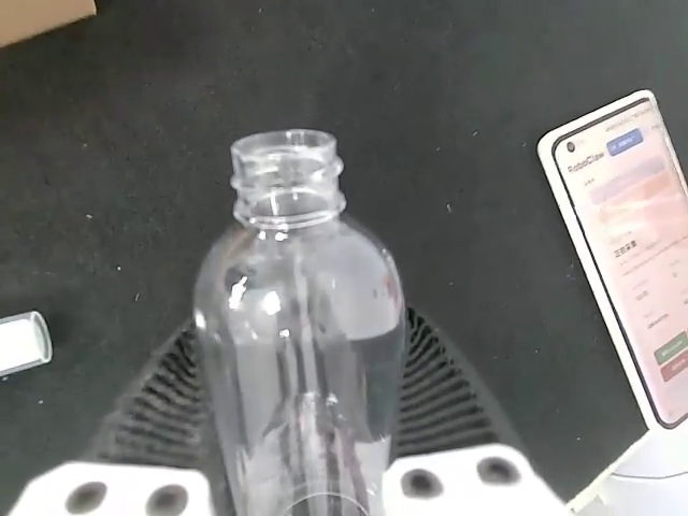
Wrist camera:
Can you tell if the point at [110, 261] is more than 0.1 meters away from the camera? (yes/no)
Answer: yes
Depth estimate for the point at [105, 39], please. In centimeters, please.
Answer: 17.8
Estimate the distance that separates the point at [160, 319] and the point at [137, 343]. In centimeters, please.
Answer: 1.1
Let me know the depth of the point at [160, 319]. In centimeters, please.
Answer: 17.9
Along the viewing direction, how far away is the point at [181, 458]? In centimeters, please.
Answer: 8.4
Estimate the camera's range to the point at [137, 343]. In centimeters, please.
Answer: 17.6
